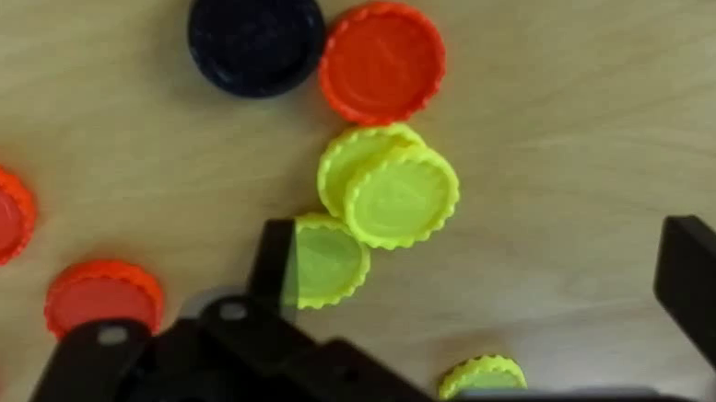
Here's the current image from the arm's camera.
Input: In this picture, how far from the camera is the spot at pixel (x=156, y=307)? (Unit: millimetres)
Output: approx. 199 millimetres
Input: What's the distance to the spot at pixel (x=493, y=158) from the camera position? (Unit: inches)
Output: approx. 7.9 inches
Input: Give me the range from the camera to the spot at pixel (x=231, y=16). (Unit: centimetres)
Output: approx. 15.1 centimetres
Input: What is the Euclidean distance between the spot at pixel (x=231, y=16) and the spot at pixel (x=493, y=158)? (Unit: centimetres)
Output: approx. 8.9 centimetres
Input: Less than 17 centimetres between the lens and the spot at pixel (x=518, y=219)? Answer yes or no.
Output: no
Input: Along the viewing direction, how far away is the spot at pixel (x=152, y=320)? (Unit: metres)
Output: approx. 0.201 metres
